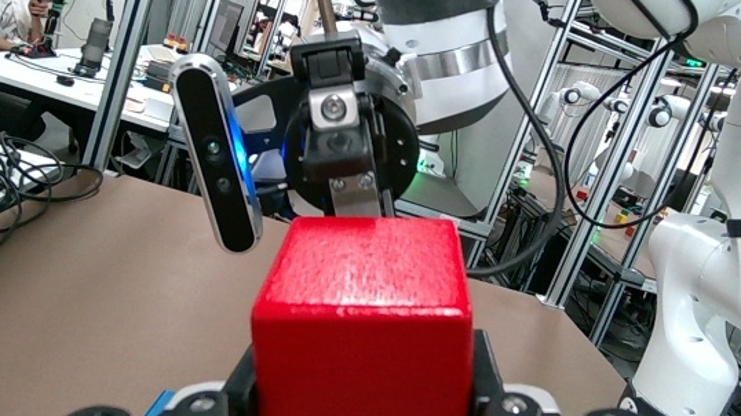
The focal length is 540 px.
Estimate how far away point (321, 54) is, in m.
0.260
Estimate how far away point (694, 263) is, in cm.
71.4
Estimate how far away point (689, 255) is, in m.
0.727
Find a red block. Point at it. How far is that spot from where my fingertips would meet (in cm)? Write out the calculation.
Where the fingertips would meet: pixel (371, 356), depth ≈ 16.4 cm
Red block: pixel (362, 313), depth ≈ 12.2 cm
Ahead = object depth - fingertip depth = 12.2 - 16.4 = -4.2 cm
Right of the fingertips ≈ 0.1 cm
Down from the fingertips ≈ -2.6 cm
Straight-line distance = sqrt(ahead^2 + right^2 + down^2) = sqrt((-4.2)^2 + 0.1^2 + (-2.6)^2) = 4.9 cm
